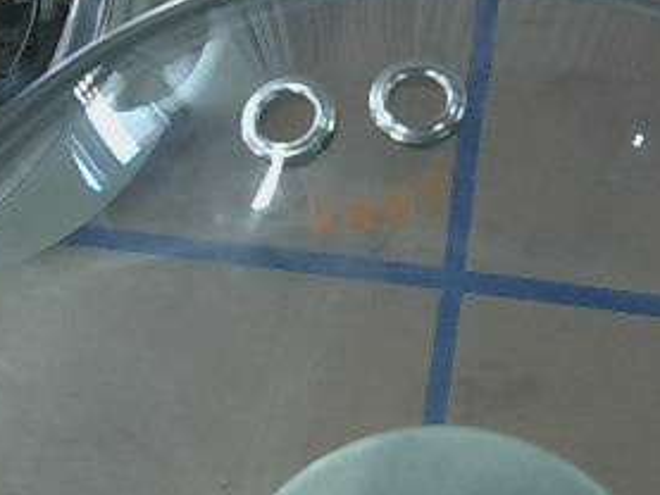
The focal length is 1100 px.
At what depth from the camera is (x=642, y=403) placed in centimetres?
48.5

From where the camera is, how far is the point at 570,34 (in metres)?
0.210

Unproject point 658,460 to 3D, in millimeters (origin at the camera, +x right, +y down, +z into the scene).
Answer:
(146, 95, 485)

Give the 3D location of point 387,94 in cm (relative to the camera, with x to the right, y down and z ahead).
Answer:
(1.2, -3.3, 23.4)

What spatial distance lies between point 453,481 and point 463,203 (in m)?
0.225

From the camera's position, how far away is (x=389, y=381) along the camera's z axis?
45.3 cm

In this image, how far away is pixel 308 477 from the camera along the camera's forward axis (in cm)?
16.4

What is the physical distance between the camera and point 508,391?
485 millimetres

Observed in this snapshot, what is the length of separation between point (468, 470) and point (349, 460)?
0.018 metres

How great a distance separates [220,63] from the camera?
21.6 centimetres

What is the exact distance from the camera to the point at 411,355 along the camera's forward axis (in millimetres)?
461

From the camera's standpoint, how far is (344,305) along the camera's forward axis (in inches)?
15.64

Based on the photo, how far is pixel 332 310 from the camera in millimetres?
397

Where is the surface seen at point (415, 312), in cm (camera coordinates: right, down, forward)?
(3.6, 2.7, 45.5)
